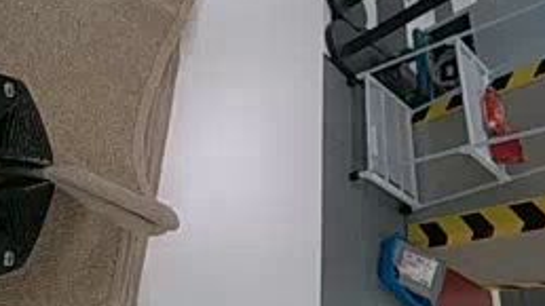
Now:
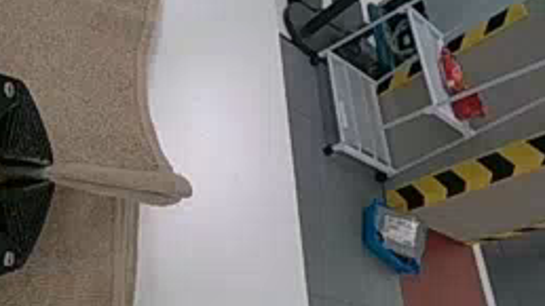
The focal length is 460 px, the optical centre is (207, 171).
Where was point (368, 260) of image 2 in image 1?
[381, 295]
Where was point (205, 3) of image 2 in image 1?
[249, 38]
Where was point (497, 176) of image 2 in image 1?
[529, 226]
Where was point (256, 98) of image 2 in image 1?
[291, 148]
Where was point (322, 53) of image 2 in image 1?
[360, 75]
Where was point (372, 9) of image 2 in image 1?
[418, 35]
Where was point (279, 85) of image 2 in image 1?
[317, 134]
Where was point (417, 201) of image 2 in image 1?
[439, 239]
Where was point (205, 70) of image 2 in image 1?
[240, 115]
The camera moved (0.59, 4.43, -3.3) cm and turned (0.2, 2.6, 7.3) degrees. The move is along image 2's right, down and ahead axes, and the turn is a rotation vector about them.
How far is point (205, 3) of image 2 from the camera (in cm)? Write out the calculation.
In image 1: (249, 38)
Lens distortion: small
With the camera's turn undone = (249, 38) rotated by (-0.2, -2.6, -7.3) degrees = (211, 37)
Shift in y = 37 - 3 = 34 px
Pixels from centre = 37 - 171 = -134 px
Depth = (focal length * move down - pixels from centre * move ahead) / shift = (460 * 4.43 - (-134) * (-3.3)) / 34 = (2037.8 - 442.2) / 34 = 1595.6 / 34 = 46.9 cm
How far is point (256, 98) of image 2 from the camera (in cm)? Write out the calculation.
In image 1: (291, 148)
Lens distortion: small
With the camera's turn undone = (291, 148) rotated by (-0.2, -2.6, -7.3) degrees = (266, 141)
Shift in y = 141 - 98 = 43 px
Pixels from centre = 141 - 171 = -30 px
Depth = (focal length * move down - pixels from centre * move ahead) / shift = (460 * 4.43 - (-30) * (-3.3)) / 43 = (2037.8 - 99) / 43 = 1938.8 / 43 = 45.1 cm
